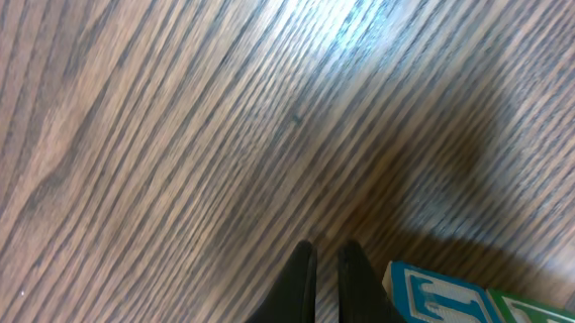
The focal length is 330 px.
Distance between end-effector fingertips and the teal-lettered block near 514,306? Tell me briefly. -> roughly 5.6 cm
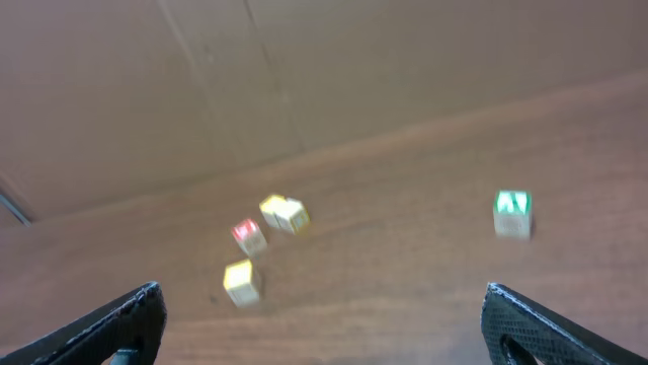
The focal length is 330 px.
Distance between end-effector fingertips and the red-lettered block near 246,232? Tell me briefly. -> roughly 34.8 cm
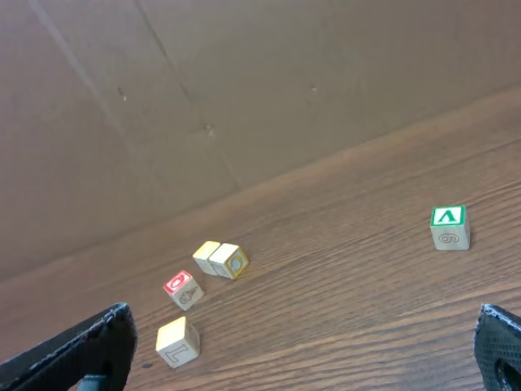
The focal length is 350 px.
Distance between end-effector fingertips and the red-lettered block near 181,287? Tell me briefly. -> roughly 35.4 cm
